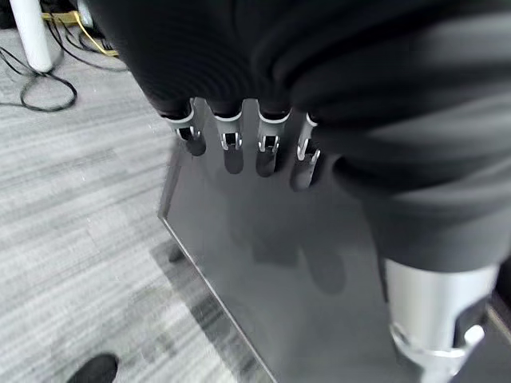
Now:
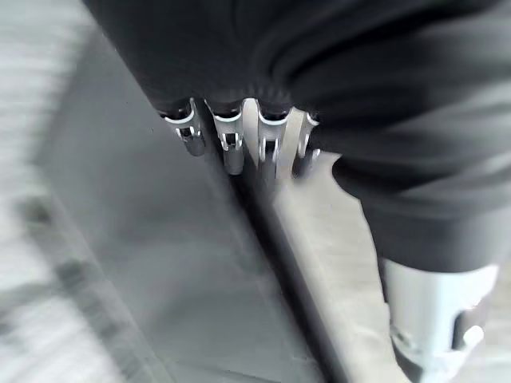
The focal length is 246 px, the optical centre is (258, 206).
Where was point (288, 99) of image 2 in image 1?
on the gripper
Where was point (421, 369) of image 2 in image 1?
on the gripper
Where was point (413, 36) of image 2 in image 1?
on the gripper
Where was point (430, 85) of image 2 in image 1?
on the gripper
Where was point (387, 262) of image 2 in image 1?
on the gripper
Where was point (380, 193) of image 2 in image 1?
on the gripper
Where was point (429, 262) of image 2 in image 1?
on the gripper
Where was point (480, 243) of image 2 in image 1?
on the gripper
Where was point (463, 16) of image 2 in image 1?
on the gripper
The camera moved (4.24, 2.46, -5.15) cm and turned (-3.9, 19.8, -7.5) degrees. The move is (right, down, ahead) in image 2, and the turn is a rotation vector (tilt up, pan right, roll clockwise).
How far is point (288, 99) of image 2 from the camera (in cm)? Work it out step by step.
Same point in image 1: it moves with the camera, so can't triangulate
Estimated depth: about 7.0 cm
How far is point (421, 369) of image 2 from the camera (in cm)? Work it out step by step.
Same point in image 1: it moves with the camera, so can't triangulate
Estimated depth: about 8.7 cm
